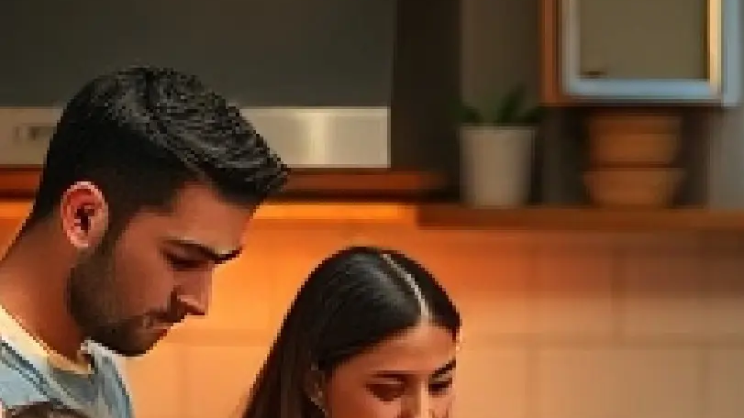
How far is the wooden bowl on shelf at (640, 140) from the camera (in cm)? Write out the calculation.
Edges: (587, 139), (681, 140)
Real size: about 16.3 cm
Size in pixels = sqrt((681 - 587)^2 + (140 - 139)^2) = 94 px
Focal length: about 3300 px
Depth = focal length * real size / size in pixels = 3300 * 16.3 / 94 = 572.2 cm
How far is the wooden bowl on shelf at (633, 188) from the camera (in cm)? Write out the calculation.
Edges: (585, 188), (680, 188)
Real size: about 16.5 cm
Size in pixels = 680 - 585 = 95 px
Depth = focal length * real size / size in pixels = 3300 * 16.5 / 95 = 573.2 cm
